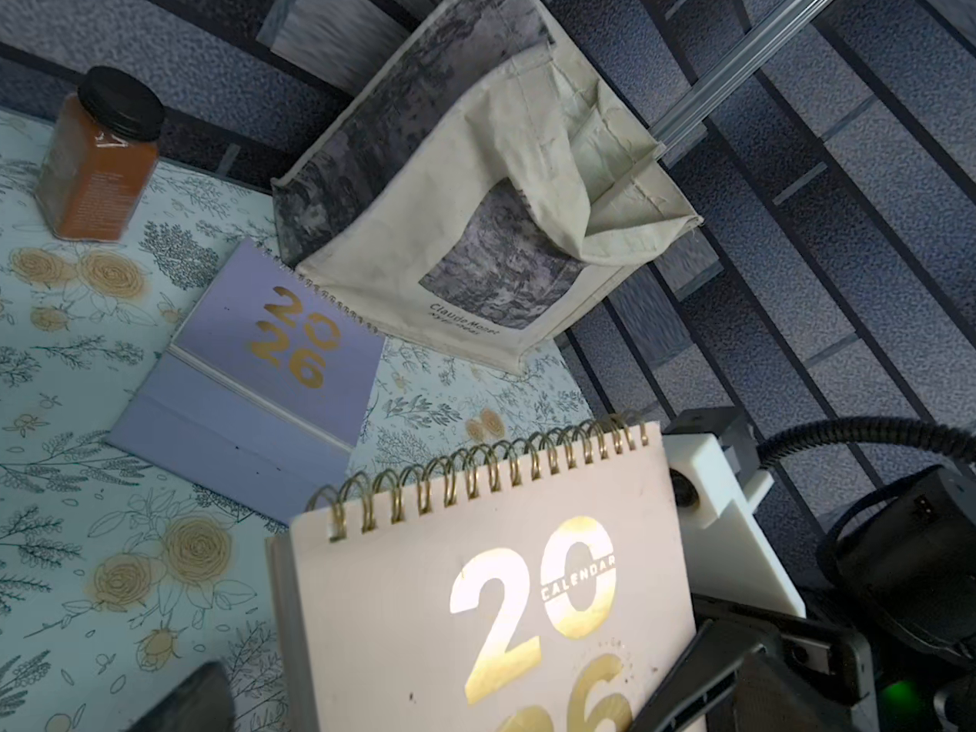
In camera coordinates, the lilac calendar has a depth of 15.1 inches.
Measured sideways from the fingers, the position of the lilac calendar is 6.8 inches left.
